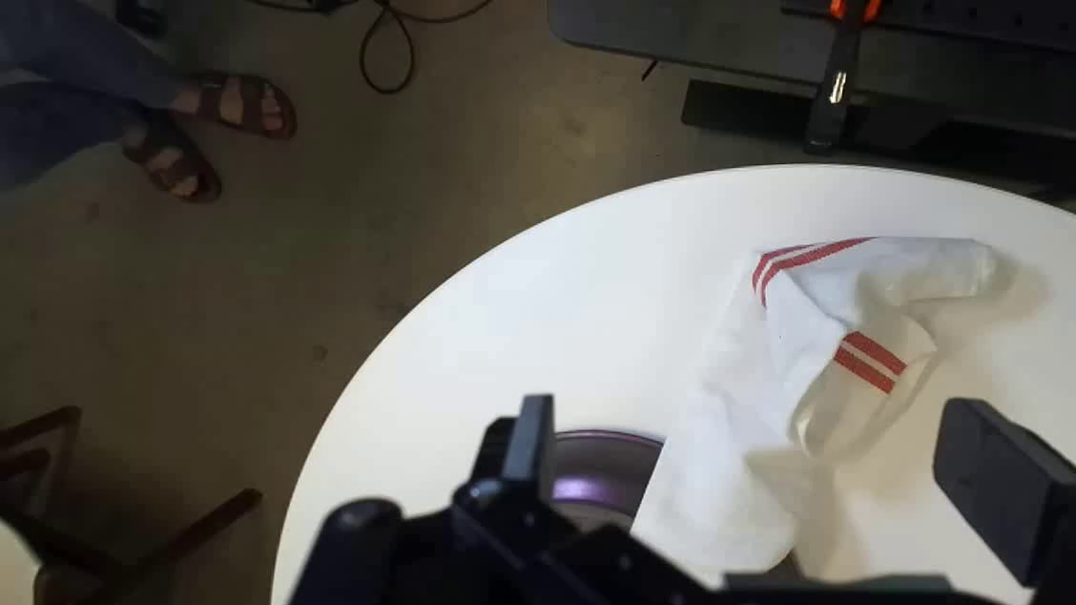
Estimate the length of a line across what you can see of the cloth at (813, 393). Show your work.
True size: about 13.1 cm
Endpoints: (719, 328), (875, 435)
Size in the image = sqrt((875 - 719)^2 + (435 - 328)^2) = 189 px
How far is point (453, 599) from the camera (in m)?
0.113
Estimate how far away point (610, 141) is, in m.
1.378
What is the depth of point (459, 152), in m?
1.453
